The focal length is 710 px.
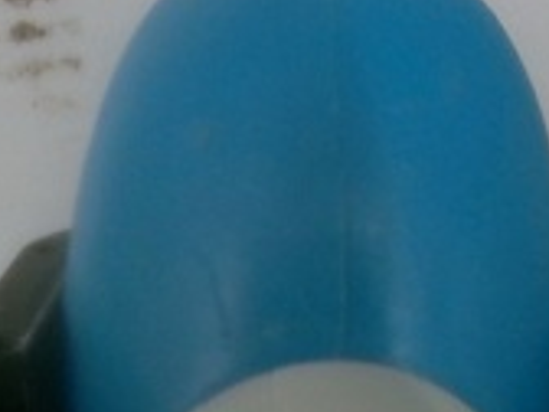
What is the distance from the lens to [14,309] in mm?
78

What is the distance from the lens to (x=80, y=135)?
22.1cm

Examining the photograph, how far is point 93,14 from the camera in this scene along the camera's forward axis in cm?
21.2

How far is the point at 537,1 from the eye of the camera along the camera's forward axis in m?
0.22

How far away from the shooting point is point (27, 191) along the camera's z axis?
0.23 metres

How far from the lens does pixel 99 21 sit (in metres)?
0.21
